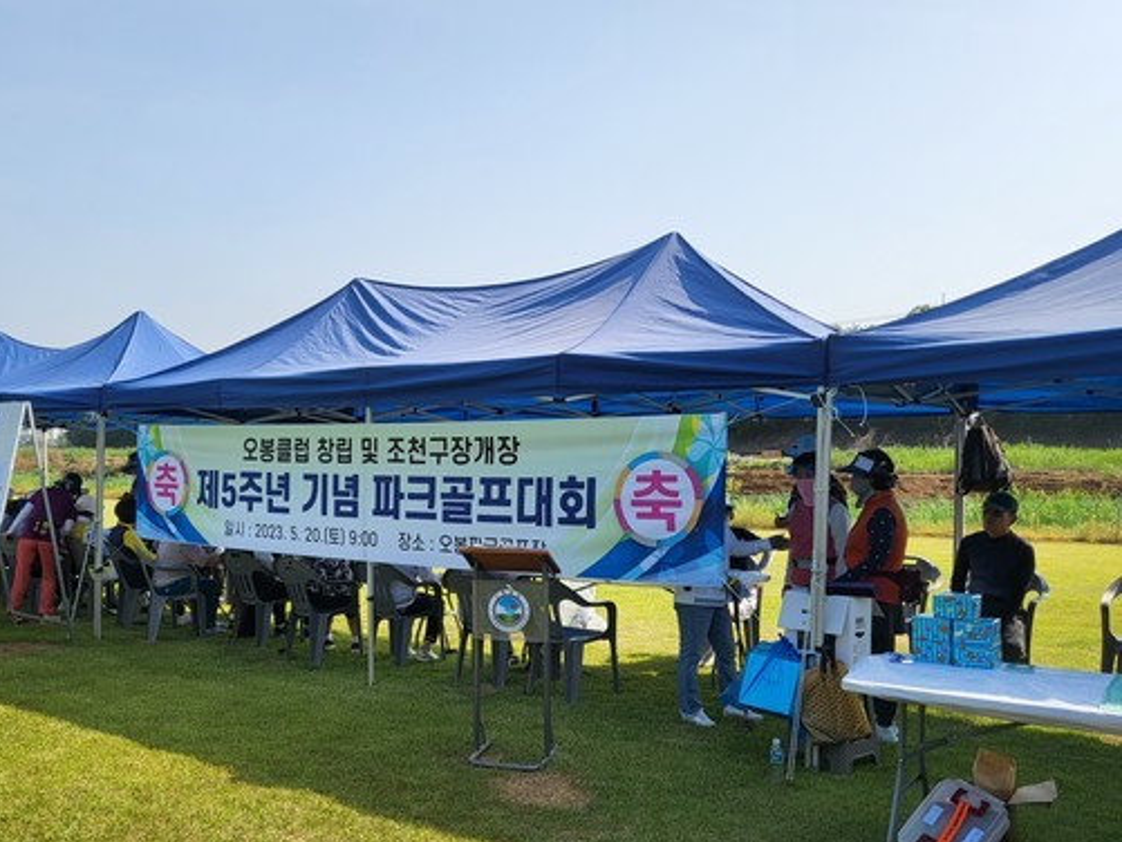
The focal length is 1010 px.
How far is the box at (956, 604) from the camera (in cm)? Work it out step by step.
Endpoints: (932, 605), (980, 607)
Physical span ≈ 21.3 cm
Apparent span = sqrt((980 - 932)^2 + (607 - 605)^2) = 48 px
Depth = focal length * physical span / apparent span = 1010 * 21.3 / 48 = 448.2 cm
